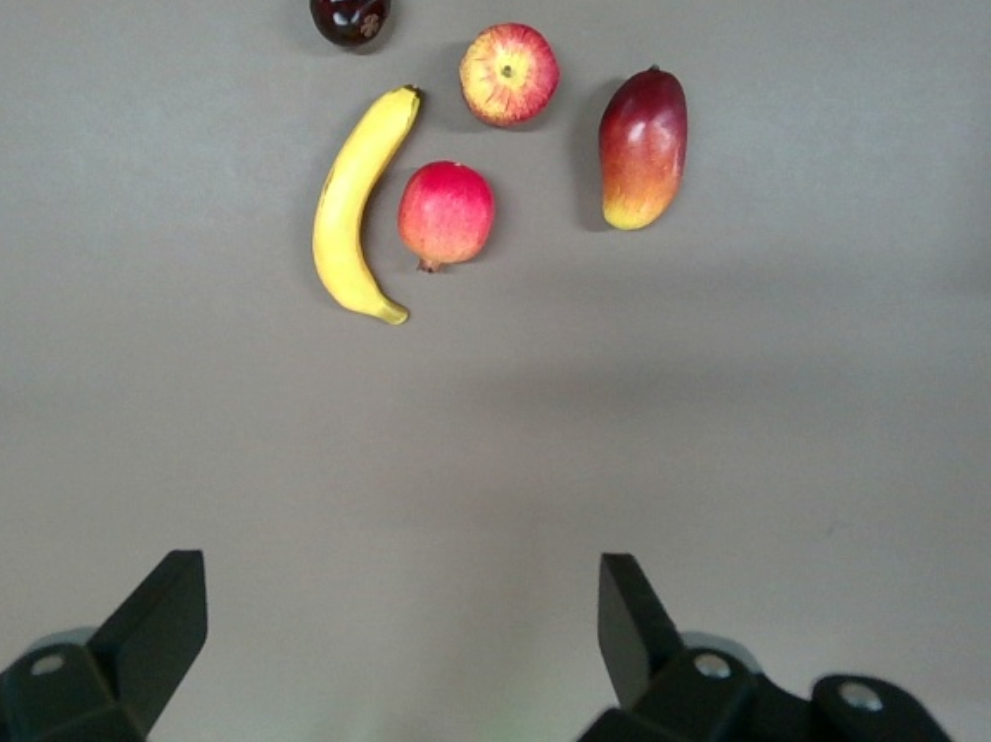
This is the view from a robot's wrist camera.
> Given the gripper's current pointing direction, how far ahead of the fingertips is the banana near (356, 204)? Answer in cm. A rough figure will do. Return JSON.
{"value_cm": 38}
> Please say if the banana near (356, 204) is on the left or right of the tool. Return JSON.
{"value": "left"}
